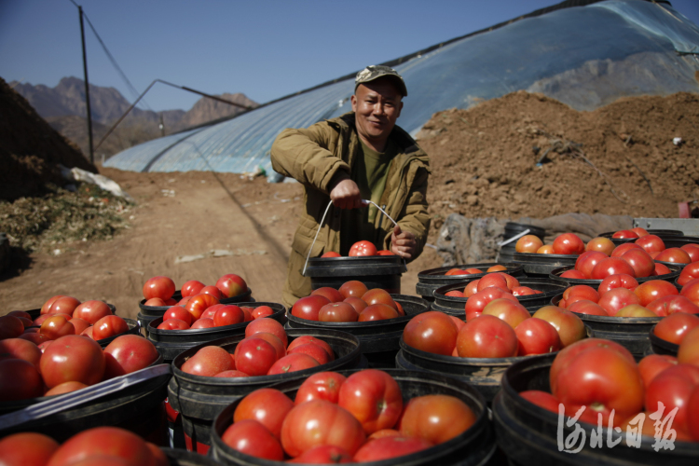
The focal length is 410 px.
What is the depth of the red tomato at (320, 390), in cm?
150.6
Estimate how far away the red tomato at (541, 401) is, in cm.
131.6
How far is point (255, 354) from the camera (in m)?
1.86
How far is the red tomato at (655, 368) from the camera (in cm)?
136.1
